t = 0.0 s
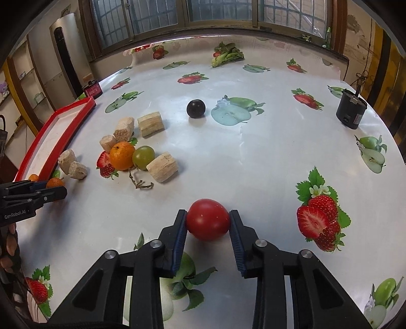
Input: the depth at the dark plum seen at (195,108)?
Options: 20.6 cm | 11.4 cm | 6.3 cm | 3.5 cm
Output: 20.6 cm
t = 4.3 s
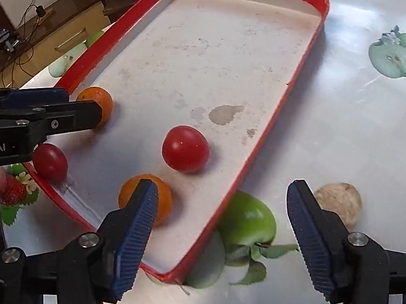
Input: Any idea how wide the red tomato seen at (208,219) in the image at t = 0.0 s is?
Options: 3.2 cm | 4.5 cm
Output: 3.2 cm
